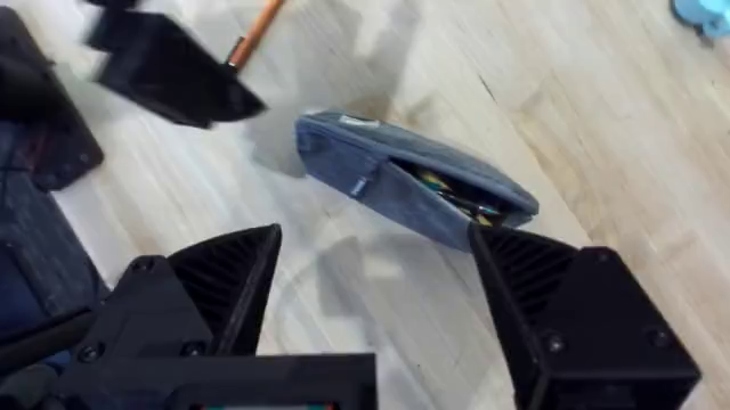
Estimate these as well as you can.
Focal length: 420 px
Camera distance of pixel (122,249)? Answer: 0.444 metres
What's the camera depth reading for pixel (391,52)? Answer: 0.440 metres
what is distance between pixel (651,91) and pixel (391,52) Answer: 0.270 metres
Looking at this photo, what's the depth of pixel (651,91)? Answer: 0.427 metres
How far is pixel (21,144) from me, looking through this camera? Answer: 0.439 metres
